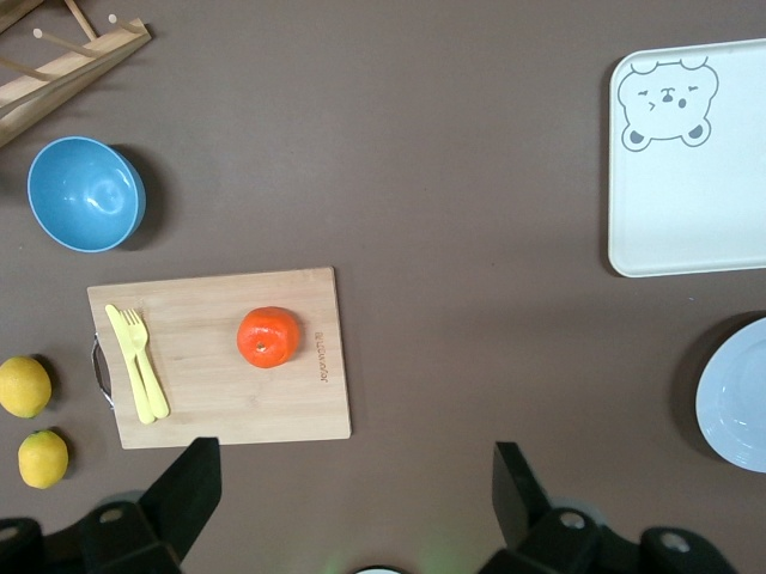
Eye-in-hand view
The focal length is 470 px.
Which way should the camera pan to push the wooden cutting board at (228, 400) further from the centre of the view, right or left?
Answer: right
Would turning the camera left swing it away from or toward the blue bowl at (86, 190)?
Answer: toward
